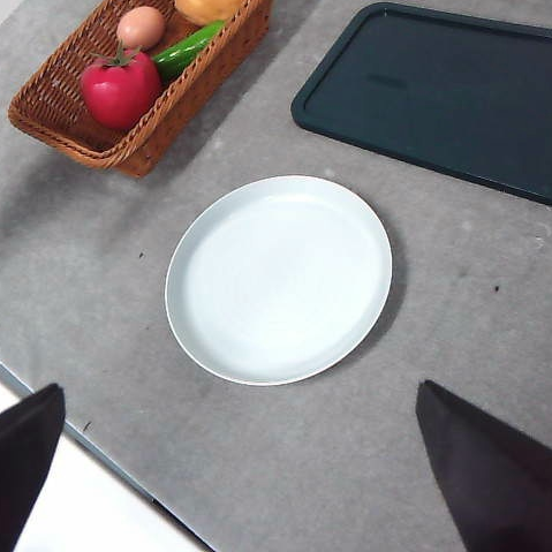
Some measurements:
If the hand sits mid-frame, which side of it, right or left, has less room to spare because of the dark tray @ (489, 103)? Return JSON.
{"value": "right"}
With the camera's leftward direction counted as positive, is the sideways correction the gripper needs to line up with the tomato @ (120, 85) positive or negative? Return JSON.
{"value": "positive"}
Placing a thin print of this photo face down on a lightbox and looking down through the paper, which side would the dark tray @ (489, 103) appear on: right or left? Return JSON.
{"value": "left"}
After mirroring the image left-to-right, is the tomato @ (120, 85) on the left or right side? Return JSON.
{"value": "right"}
